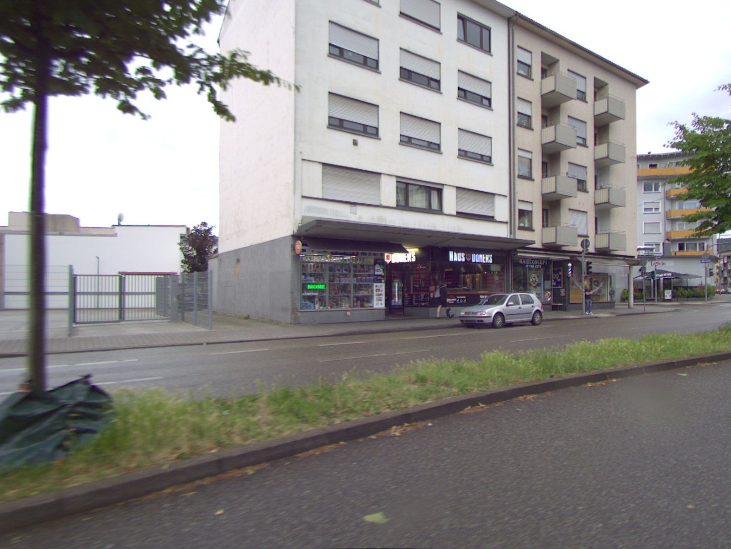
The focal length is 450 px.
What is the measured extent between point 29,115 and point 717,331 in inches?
542

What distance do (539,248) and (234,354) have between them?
68.0ft

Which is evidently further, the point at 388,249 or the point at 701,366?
the point at 388,249

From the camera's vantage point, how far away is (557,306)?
93.2 ft

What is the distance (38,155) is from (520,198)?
25279mm

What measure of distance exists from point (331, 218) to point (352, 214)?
2596 mm

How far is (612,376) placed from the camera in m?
6.95

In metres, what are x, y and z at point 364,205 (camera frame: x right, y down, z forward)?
(-0.02, -2.93, 19.80)

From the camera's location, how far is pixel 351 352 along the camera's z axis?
1020 centimetres

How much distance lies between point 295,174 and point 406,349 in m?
10.3

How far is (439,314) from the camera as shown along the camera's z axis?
21669 millimetres

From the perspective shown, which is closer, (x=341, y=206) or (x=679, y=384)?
(x=679, y=384)

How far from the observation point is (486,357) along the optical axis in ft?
22.2

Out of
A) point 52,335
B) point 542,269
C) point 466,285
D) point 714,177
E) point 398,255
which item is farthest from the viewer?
point 542,269

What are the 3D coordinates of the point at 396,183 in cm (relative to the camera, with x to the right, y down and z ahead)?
(150, -415, 2137)

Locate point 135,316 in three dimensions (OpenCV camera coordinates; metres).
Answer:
(-9.91, 1.75, 19.78)

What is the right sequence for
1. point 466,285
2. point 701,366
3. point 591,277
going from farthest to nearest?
point 591,277 → point 466,285 → point 701,366

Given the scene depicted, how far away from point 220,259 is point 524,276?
65.1ft

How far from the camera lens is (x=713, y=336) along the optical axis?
9.52 m

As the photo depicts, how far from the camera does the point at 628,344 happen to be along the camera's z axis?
8.14 m

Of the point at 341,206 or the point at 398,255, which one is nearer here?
the point at 341,206

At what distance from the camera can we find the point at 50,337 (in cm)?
1343

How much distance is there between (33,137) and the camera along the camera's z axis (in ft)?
11.3
